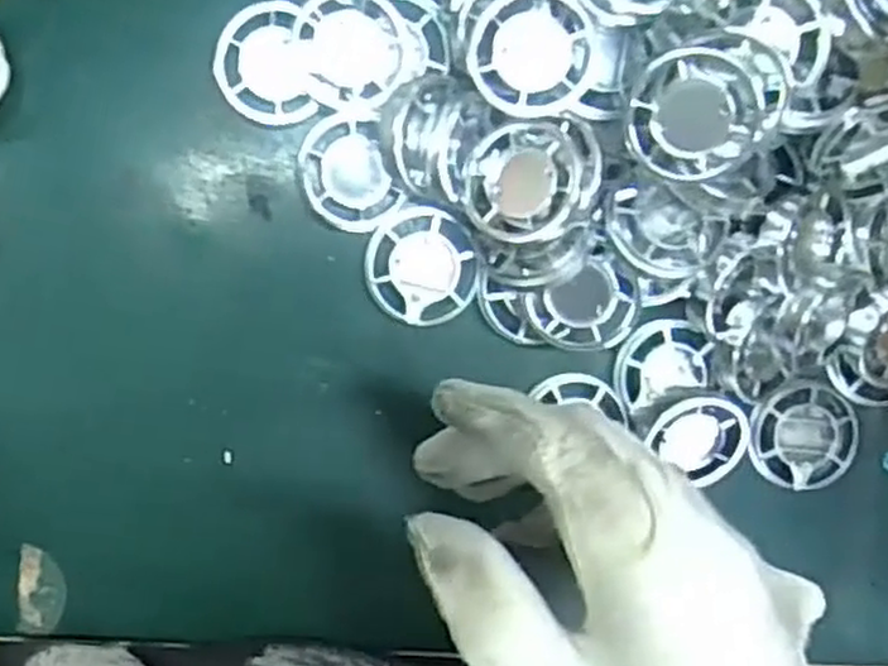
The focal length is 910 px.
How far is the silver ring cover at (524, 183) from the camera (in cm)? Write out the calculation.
Opposite edges: (523, 122), (523, 244)
True size: about 3.9 cm
Size in the image = 244 - 122 = 122 px
Depth = focal length * true size / size in the image = 910 * 3.9 / 122 = 29.1 cm
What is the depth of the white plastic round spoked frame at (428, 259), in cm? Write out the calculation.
Opposite edges: (421, 205), (421, 327)
True size: about 4.2 cm
Size in the image = 327 - 205 = 122 px
Depth = focal length * true size / size in the image = 910 * 4.2 / 122 = 31.3 cm
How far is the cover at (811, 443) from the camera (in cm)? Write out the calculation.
Opposite edges: (750, 436), (859, 436)
True size: about 4.0 cm
Size in the image = 859 - 750 = 109 px
Depth = focal length * true size / size in the image = 910 * 4.0 / 109 = 33.4 cm
